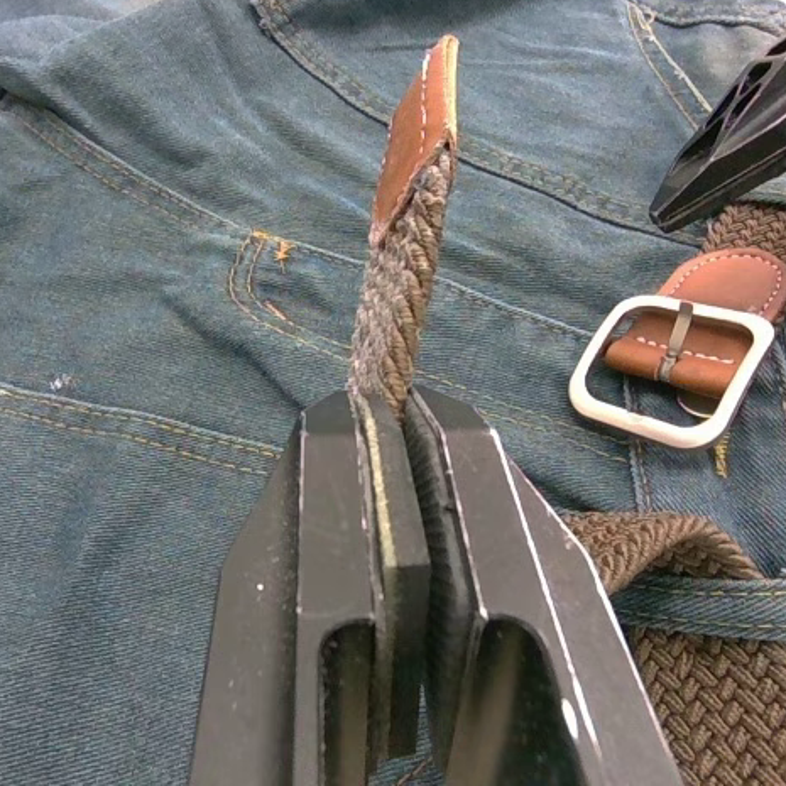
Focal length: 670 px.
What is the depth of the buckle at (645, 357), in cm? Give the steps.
True size ≈ 4.3 cm
Edges: (592, 340), (746, 391)
Size in pixels = sqrt((746 - 592)^2 + (391 - 340)^2) = 162 px
Distance = focal length * true size / size in pixels = 670 * 4.3 / 162 = 17.8 cm
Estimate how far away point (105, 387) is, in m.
0.217
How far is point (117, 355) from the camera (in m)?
0.224
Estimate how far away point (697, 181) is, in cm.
16.5
